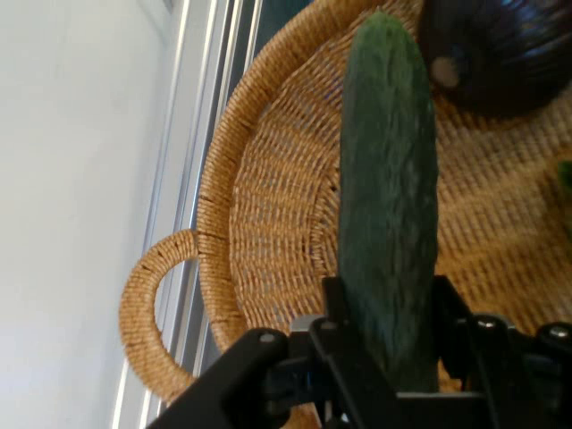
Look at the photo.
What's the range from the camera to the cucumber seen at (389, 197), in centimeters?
16.0 cm
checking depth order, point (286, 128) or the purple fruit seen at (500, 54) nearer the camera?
The purple fruit seen at (500, 54)
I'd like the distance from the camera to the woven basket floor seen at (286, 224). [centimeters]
34.7 cm
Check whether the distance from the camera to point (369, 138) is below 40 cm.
Yep
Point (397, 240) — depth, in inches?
6.2 in
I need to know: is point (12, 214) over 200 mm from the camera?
Yep
